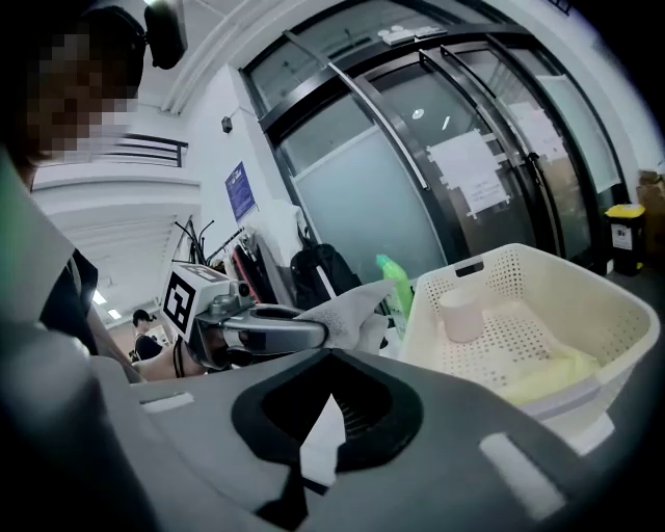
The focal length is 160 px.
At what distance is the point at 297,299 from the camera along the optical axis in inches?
27.70

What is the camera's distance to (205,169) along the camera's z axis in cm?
137.7

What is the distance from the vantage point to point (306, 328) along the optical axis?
0.15 metres

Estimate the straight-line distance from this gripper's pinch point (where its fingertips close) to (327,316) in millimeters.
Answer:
54

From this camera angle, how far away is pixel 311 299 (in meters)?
0.67

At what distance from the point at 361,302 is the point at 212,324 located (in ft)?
0.50

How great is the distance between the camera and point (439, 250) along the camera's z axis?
101.9 centimetres

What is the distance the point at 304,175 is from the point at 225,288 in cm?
144.4

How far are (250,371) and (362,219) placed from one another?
124.8cm

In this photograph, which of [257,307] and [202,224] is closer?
[257,307]

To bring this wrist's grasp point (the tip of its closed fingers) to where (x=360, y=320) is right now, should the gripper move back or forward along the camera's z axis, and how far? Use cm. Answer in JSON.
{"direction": "forward", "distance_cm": 5.3}

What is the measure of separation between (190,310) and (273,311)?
98 mm

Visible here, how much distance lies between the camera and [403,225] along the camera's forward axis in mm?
1090

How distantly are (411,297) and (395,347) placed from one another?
0.15m

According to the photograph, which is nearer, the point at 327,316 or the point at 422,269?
the point at 327,316

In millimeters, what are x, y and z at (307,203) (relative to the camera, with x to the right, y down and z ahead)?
(-226, -599, 1352)

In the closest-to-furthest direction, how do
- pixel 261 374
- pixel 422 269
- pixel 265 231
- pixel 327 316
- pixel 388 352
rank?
pixel 261 374, pixel 327 316, pixel 388 352, pixel 265 231, pixel 422 269

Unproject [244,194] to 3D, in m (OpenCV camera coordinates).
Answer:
(-0.734, -0.627, 1.152)

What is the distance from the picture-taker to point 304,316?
6.44 inches

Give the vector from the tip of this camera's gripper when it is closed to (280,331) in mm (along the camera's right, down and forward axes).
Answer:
(-43, 7, 34)

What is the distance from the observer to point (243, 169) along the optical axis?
1.11 meters

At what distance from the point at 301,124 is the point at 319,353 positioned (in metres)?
1.91

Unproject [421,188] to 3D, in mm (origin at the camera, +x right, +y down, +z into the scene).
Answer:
(601, -544, 908)

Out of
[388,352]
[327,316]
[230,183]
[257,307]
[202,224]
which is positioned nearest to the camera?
[327,316]

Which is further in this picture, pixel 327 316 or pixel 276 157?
pixel 276 157

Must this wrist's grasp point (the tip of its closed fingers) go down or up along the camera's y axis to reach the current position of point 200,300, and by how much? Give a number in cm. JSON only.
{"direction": "up", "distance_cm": 2.2}

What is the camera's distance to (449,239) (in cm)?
90.6
